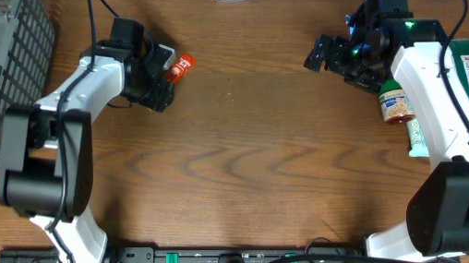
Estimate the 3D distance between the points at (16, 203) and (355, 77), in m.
0.564
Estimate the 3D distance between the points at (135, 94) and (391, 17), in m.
0.461
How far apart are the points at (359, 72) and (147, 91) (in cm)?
39.1
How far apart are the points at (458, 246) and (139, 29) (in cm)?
58.3
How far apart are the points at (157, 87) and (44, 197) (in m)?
0.392
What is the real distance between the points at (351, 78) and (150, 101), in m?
0.379
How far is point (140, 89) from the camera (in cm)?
79.5
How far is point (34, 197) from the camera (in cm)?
47.2
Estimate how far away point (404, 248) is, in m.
0.568
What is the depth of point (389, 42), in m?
0.576
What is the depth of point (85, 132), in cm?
48.1
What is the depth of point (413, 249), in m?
0.537
